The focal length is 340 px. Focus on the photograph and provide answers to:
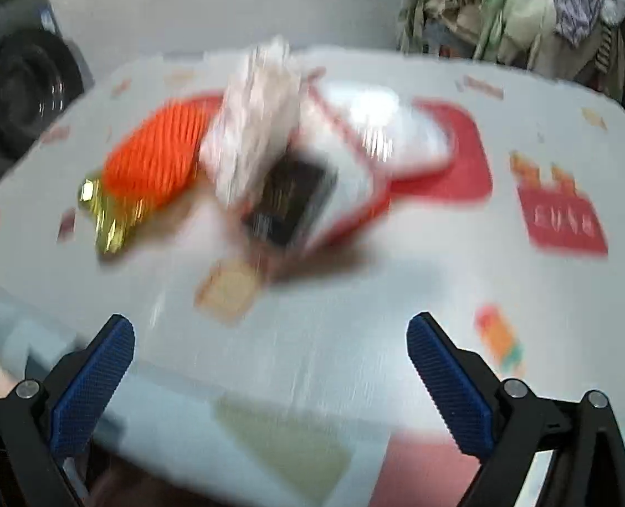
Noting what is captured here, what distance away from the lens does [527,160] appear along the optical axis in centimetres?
29.2

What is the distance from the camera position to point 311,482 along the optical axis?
0.158 m

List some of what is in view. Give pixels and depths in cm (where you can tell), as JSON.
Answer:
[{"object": "paper", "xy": [255, 124], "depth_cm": 21.7}, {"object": "orange net", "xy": [155, 154]}, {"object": "gold wrapper", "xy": [111, 215], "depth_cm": 25.6}, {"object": "black packet", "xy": [291, 201], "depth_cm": 20.8}]

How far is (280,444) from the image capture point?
6.70 inches

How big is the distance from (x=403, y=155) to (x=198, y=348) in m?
0.196

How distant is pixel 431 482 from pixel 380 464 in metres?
0.033

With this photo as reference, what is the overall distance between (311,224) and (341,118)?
0.087m

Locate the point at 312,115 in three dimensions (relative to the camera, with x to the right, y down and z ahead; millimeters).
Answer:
(1, -103, 242)

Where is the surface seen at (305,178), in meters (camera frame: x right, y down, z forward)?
(-0.004, -0.046, 0.207)

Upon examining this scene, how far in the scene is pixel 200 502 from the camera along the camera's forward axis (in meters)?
0.155

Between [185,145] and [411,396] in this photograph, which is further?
[185,145]

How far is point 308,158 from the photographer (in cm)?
21.1

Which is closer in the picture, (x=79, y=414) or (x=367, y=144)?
(x=79, y=414)

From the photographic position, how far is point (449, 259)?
23.3 cm

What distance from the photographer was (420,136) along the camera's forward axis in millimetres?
245

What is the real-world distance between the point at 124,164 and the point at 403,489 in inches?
11.30

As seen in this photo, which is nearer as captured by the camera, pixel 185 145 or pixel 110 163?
pixel 110 163

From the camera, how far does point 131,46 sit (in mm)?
962
